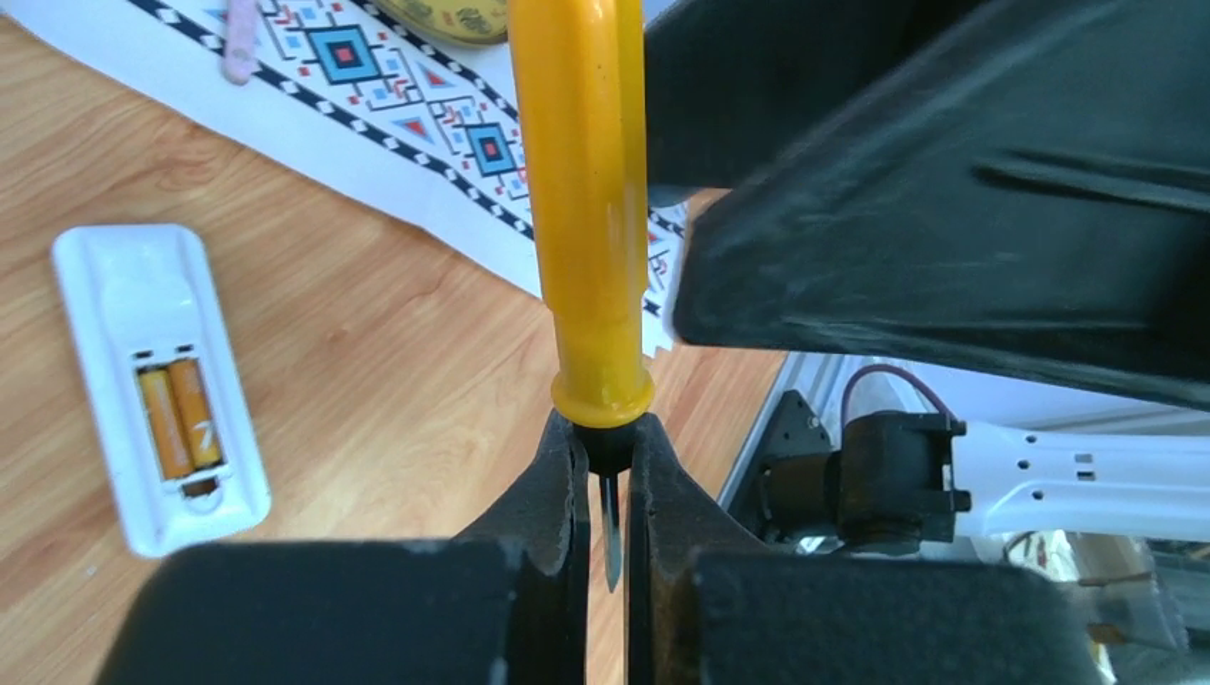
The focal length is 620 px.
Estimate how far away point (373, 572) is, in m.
0.033
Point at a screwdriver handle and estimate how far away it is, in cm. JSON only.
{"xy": [572, 36], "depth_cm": 7.2}
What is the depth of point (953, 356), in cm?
7.9
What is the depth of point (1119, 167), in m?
0.067
